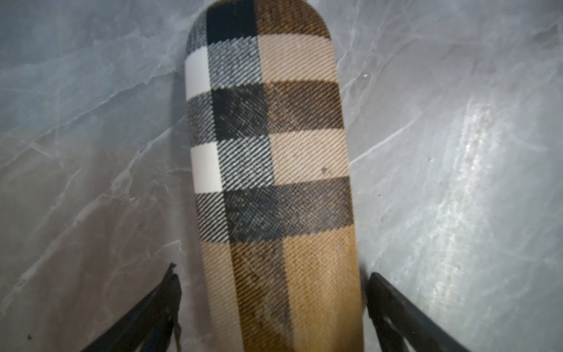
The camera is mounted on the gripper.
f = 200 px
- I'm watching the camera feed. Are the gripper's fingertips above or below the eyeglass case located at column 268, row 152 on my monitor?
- below
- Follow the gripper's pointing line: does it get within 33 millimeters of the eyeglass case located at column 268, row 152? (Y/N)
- N
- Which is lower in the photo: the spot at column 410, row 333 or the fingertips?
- the spot at column 410, row 333
